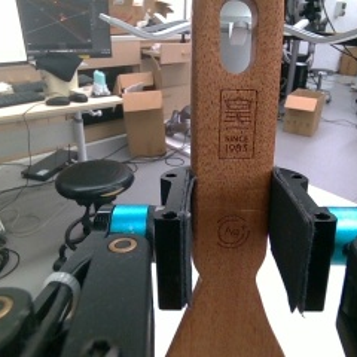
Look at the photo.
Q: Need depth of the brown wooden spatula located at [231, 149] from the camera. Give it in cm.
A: 9.3 cm.
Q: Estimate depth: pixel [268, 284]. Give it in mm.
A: 554 mm.
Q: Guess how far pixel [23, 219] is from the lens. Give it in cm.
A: 183.7 cm.
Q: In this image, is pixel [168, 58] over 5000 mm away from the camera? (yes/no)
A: No.
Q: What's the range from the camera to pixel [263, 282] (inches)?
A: 22.1 in.
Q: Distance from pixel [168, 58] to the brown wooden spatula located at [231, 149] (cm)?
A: 283.5 cm.
